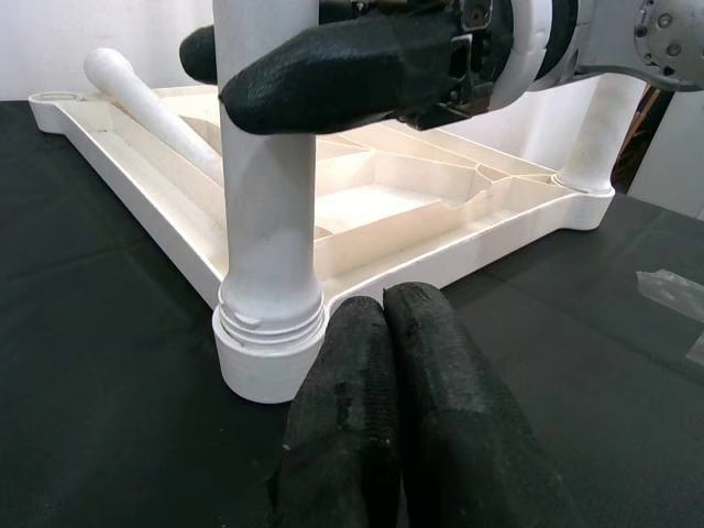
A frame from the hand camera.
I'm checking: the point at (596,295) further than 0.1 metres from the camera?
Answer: yes
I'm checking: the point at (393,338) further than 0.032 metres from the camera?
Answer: yes
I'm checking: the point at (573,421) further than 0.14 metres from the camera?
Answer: yes
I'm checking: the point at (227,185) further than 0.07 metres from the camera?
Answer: yes
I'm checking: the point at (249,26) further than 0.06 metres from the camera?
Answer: yes
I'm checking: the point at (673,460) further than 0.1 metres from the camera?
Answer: yes
